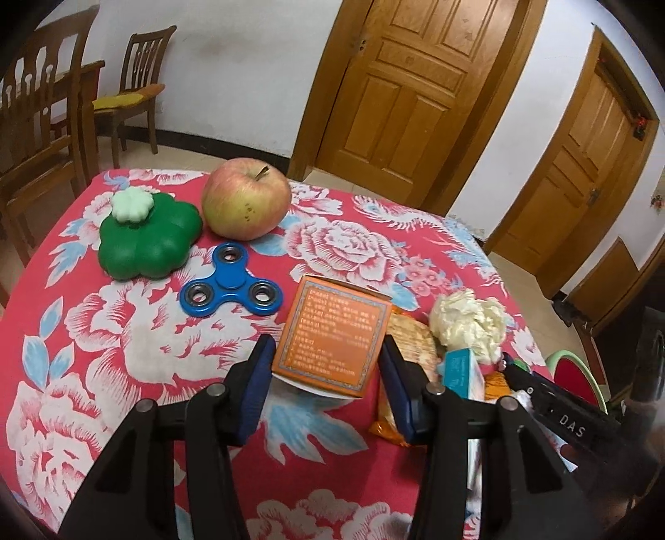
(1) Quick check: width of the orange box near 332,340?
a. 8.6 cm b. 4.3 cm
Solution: b. 4.3 cm
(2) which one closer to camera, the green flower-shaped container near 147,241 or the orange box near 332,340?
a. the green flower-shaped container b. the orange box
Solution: b. the orange box
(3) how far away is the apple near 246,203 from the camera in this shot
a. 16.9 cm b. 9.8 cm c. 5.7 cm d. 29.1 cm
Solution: a. 16.9 cm
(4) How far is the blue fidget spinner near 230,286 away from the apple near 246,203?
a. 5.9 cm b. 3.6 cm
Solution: a. 5.9 cm
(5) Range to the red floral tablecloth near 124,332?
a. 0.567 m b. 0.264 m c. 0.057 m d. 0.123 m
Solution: d. 0.123 m
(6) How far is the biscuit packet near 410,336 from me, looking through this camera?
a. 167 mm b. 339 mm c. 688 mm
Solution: a. 167 mm
